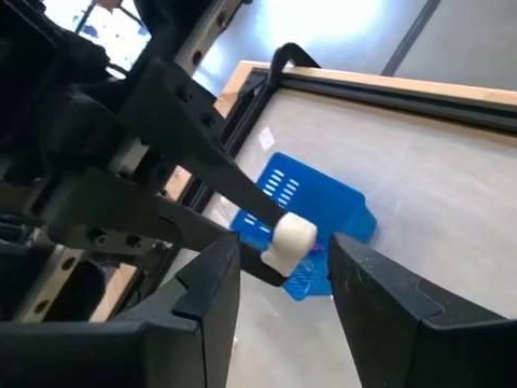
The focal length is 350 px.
Query: fingertips—the trinket distance (mm)? Roughly is fine. Spell it out.
Result: four millimetres
